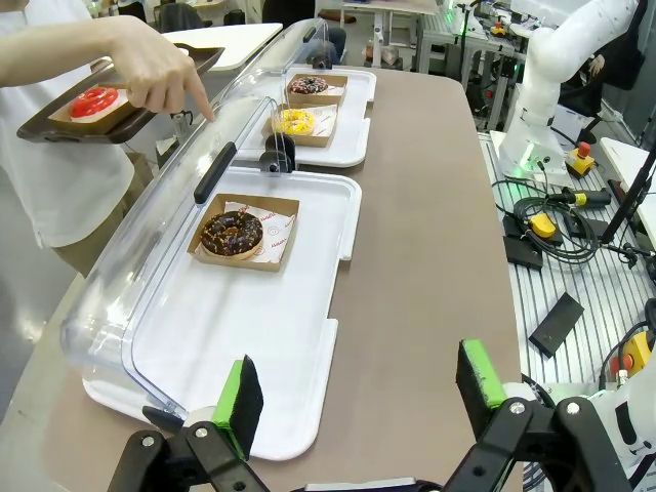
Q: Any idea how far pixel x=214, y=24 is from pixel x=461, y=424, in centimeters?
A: My estimate is 431 centimeters.
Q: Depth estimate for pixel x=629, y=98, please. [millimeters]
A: 2511 millimeters, roughly.
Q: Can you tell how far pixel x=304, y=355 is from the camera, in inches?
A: Depth: 17 inches.
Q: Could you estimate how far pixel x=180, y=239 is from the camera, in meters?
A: The depth is 0.32 meters.
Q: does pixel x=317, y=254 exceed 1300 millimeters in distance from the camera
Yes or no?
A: No.
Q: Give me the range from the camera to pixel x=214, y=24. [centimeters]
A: 344 centimeters.
